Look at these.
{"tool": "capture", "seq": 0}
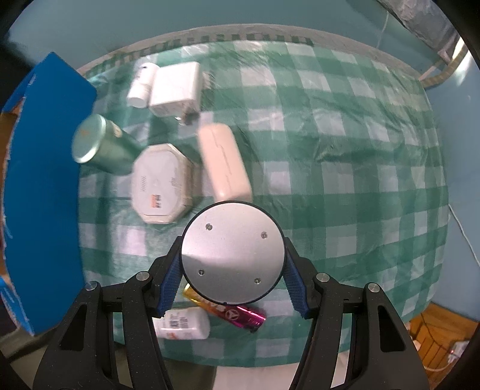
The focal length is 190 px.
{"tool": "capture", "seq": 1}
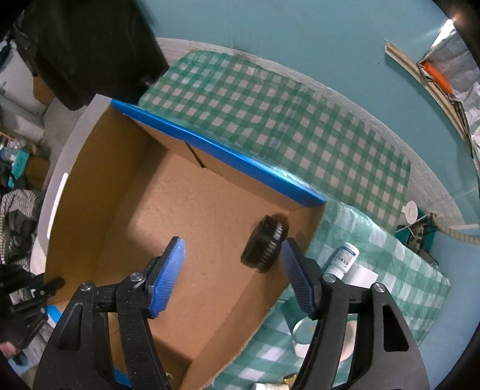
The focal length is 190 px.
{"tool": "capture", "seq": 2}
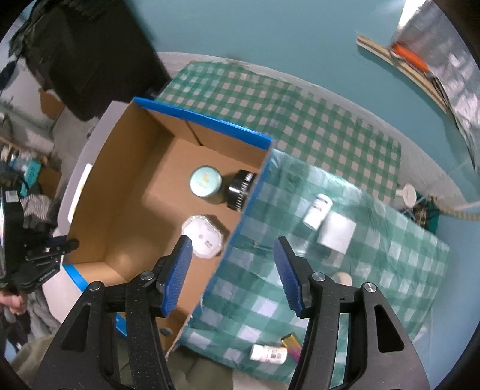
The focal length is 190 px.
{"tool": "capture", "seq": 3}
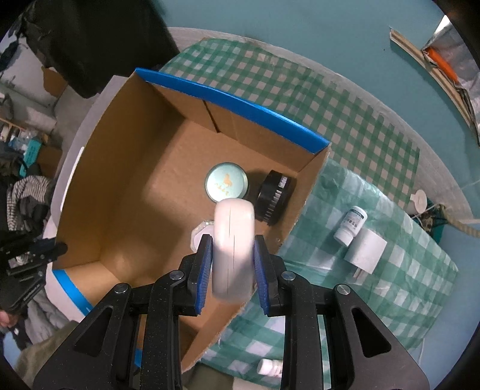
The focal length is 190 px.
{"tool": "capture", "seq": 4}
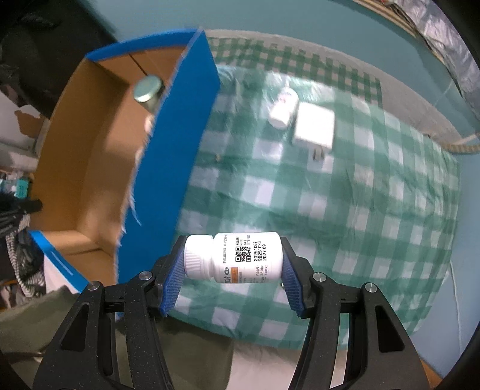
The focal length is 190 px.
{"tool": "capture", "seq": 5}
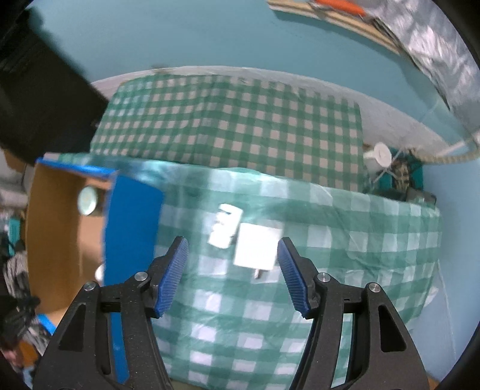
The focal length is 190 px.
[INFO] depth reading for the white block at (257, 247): 0.200 metres.
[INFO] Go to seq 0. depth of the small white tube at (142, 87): 0.134 metres.
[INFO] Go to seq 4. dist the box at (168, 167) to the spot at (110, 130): 0.200 metres.
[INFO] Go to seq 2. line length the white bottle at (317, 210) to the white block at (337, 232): 0.045 metres.
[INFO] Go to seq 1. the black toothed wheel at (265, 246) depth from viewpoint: 0.160 metres.
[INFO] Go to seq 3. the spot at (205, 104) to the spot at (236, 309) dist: 0.192 metres.
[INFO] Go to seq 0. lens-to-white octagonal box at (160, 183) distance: 0.128 metres.
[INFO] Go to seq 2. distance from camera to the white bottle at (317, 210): 0.243 metres.
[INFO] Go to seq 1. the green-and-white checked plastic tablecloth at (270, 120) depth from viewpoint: 0.589 metres.
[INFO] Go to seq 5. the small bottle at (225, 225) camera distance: 0.208 metres.
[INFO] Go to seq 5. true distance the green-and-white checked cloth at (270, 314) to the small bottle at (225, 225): 0.141 metres.
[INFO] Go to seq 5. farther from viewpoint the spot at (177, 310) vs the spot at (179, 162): The spot at (179, 162).
